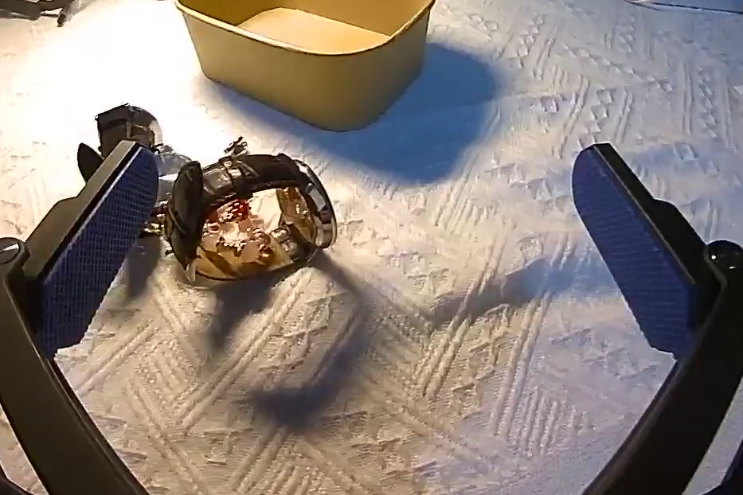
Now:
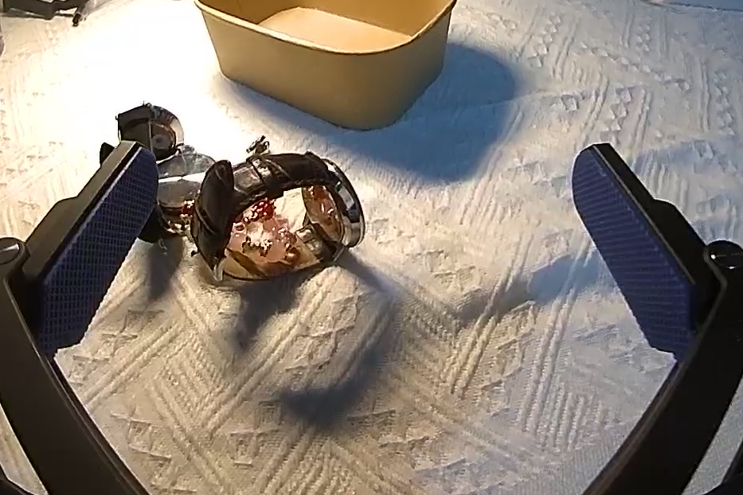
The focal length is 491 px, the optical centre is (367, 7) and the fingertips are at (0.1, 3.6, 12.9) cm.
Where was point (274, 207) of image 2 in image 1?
[249, 208]
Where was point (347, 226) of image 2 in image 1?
[319, 227]
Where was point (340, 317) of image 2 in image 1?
[313, 317]
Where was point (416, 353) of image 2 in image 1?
[388, 355]
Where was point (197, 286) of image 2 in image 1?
[174, 286]
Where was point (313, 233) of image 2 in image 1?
[288, 234]
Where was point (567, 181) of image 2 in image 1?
[547, 183]
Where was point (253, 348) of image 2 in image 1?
[228, 347]
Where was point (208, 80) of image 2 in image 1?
[188, 81]
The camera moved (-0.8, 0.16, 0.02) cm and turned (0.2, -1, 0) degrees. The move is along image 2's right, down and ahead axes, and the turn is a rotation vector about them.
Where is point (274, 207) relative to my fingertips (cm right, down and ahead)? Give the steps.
Same point in image 1: (249, 208)
Lens distortion: too large to triangulate
Estimated depth ≈ 21.5 cm
Right of the camera ≈ -4.4 cm
Down from the camera ≈ 9.4 cm
Offset = (right, down, depth) − fingertips = (-4.4, 9.4, 21.5) − (0.1, 3.6, 12.9) = (-4.5, 5.8, 8.6) cm
Between the fingers? no
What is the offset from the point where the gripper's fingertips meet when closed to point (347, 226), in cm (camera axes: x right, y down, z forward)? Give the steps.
Same point in image 1: (319, 227)
Lens distortion: too large to triangulate
Estimated depth ≈ 18.3 cm
Right of the camera ≈ -0.8 cm
Down from the camera ≈ 8.8 cm
Offset = (right, down, depth) − fingertips = (-0.8, 8.8, 18.3) − (0.1, 3.6, 12.9) = (-0.9, 5.2, 5.4) cm
Between the fingers? no
